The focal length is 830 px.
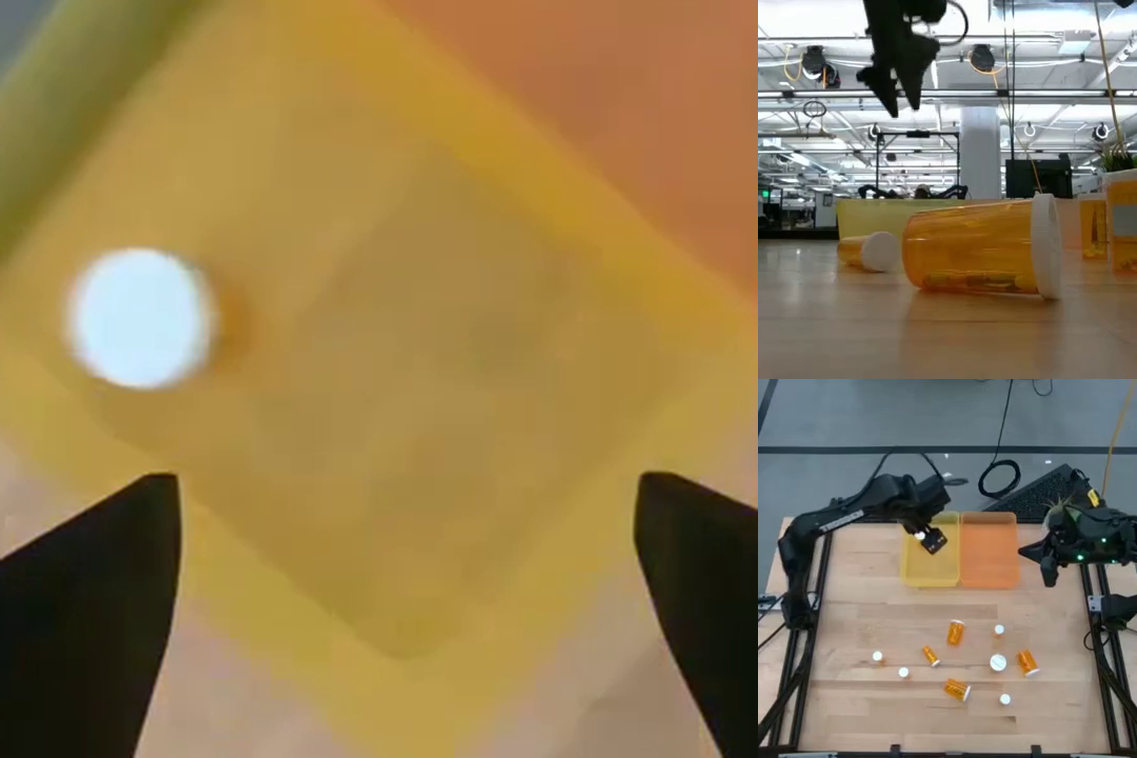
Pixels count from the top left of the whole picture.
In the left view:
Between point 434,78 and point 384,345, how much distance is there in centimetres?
10.0

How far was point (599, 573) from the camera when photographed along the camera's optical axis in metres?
0.326

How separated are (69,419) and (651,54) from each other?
0.262m

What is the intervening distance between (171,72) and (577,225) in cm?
16.7

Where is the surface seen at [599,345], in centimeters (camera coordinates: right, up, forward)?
(8.4, 1.3, 32.3)

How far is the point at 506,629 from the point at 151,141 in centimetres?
23.7

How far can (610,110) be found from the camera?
31.9 cm

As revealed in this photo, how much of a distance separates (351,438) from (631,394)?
110 mm

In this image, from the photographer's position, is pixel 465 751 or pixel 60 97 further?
pixel 465 751

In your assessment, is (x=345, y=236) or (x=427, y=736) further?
(x=345, y=236)

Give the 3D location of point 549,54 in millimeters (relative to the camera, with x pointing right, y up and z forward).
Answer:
(65, 124, 318)

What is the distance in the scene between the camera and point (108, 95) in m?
0.313

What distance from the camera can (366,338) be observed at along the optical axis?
1.063 ft

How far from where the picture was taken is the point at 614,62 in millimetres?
318

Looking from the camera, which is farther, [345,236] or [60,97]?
[345,236]

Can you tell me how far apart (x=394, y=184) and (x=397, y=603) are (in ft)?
0.537

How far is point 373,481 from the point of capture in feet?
1.069

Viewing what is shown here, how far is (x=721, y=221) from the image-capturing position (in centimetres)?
32.0

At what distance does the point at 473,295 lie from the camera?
323mm

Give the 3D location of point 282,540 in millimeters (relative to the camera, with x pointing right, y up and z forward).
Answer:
(-39, -64, 327)

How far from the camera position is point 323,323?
32.4 centimetres
